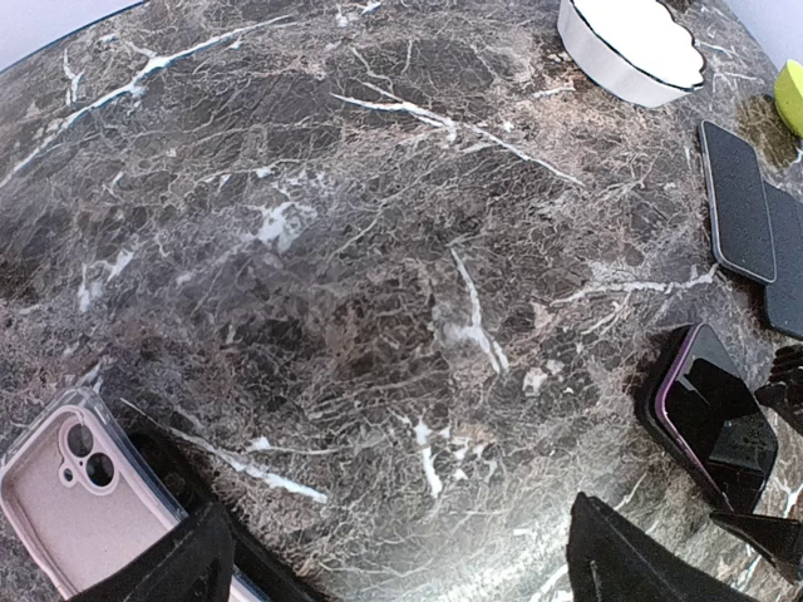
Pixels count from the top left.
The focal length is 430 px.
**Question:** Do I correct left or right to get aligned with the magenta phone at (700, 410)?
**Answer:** right

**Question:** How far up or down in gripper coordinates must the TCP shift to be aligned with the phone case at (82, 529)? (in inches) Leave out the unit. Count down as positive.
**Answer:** 2.7

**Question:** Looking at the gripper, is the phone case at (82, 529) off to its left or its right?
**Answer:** left

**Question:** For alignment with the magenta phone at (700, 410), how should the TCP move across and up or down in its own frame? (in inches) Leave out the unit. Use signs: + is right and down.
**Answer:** [7.2, 2.2]

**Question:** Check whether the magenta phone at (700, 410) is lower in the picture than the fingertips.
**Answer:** No

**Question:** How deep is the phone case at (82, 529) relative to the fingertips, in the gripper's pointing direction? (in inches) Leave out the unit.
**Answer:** 1.0

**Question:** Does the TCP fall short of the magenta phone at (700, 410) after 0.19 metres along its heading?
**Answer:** No

